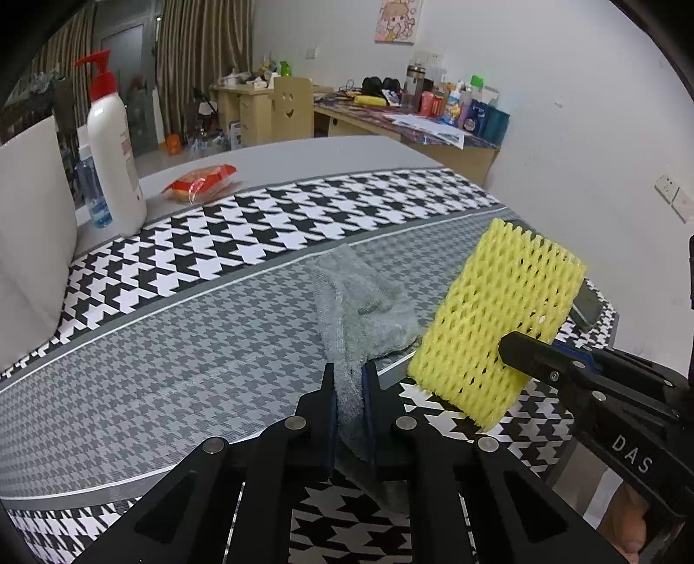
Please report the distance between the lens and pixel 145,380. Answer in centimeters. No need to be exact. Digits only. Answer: 12
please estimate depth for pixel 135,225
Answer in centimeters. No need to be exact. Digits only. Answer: 19
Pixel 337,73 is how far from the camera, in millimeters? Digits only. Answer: 1290
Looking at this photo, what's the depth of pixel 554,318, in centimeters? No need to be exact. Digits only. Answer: 11
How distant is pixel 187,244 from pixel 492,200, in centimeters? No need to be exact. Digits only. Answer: 40
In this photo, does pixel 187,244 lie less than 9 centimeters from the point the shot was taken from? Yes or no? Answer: No
